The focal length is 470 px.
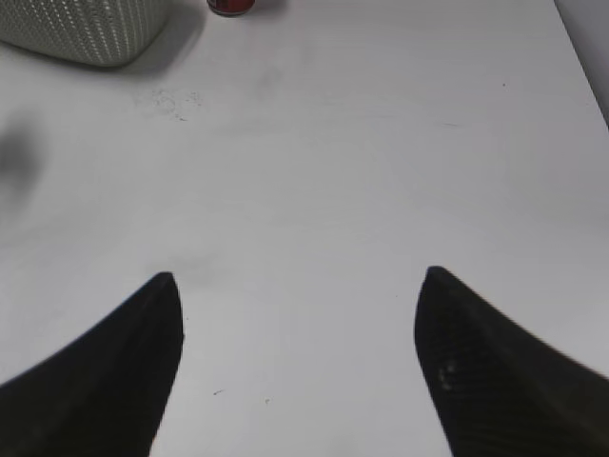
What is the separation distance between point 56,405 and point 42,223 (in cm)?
33.9

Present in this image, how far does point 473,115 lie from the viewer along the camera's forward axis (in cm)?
45.2

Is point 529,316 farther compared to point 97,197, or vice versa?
point 97,197

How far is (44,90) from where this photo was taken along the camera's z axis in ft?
1.452

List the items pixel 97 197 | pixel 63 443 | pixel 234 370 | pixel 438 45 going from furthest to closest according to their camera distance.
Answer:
pixel 438 45, pixel 97 197, pixel 234 370, pixel 63 443

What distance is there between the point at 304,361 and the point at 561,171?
284mm

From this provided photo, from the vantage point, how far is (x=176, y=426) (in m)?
0.286

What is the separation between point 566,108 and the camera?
0.463m

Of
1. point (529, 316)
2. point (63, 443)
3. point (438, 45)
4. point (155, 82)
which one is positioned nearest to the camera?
point (63, 443)

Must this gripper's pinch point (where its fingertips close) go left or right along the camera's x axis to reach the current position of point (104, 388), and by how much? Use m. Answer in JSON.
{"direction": "left", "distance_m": 0.031}

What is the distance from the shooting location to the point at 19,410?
2.55 inches

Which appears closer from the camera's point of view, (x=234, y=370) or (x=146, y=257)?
(x=234, y=370)

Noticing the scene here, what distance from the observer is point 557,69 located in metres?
0.496

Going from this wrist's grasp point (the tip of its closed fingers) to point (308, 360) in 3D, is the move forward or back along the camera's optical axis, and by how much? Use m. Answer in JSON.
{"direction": "forward", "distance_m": 0.191}

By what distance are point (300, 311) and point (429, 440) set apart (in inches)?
4.48

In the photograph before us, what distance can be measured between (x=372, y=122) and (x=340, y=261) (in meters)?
0.153

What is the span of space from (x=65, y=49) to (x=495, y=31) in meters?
0.449

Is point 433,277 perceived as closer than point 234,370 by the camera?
Yes

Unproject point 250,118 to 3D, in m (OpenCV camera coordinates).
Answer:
(-0.052, -0.086, 0.436)

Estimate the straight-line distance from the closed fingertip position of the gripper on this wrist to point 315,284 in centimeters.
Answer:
22.4

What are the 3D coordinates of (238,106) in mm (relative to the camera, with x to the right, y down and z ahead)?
(-65, -100, 444)

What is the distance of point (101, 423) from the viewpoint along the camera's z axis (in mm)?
74

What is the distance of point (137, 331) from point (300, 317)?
245 mm

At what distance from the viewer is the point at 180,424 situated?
0.287m

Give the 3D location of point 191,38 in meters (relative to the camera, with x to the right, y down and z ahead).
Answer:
(-0.122, -0.183, 0.498)

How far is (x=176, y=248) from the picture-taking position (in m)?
0.355

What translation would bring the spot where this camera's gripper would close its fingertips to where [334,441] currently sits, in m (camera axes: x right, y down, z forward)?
(0.018, 0.114, 0.164)
